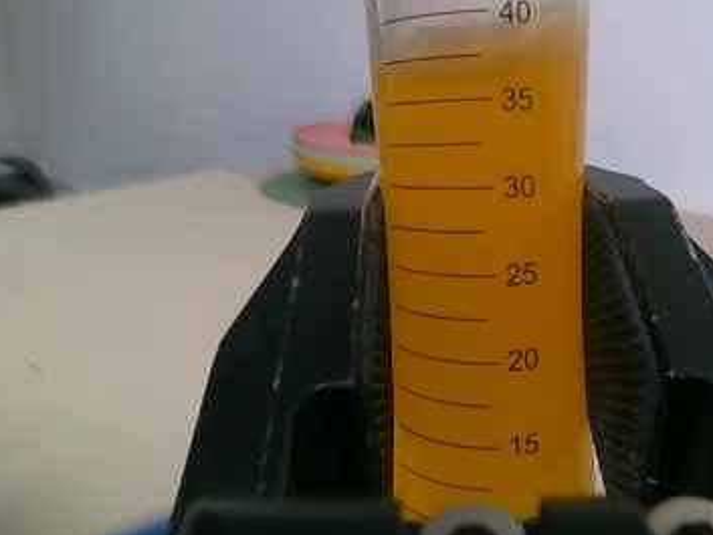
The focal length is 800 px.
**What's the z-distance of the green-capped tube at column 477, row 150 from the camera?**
About 8.1 cm

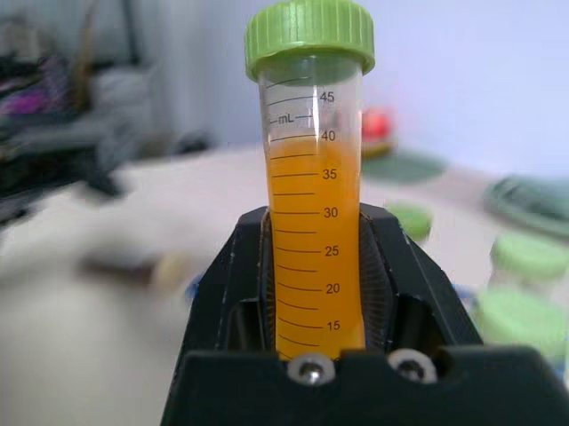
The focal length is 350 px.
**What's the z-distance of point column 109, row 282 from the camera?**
About 35.2 cm

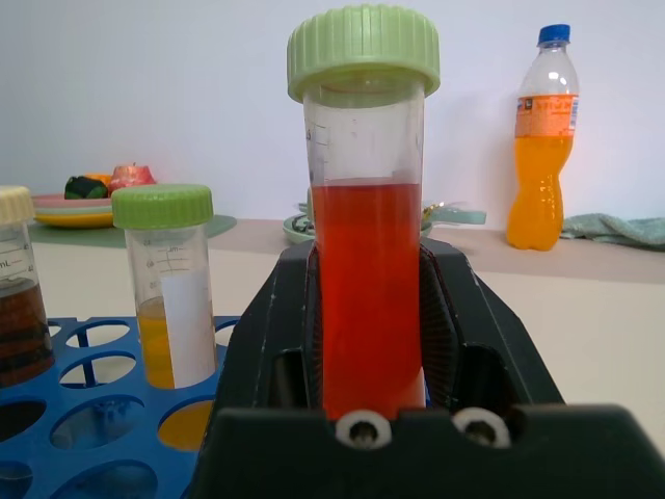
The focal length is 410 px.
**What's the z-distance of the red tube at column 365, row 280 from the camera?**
About 8.4 cm

